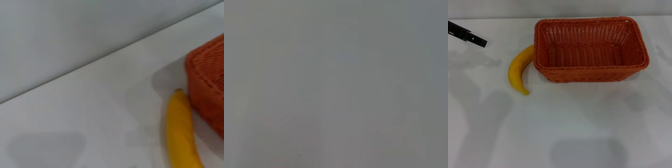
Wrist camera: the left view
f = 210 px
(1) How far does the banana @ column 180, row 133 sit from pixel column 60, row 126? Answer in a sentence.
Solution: It's about 18.1 cm.
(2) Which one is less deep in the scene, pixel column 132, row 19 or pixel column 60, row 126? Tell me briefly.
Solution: Pixel column 60, row 126, it seems.
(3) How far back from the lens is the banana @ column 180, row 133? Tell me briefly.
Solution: Approximately 31.1 cm.
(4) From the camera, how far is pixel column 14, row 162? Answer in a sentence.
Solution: Its depth is about 30.4 cm.
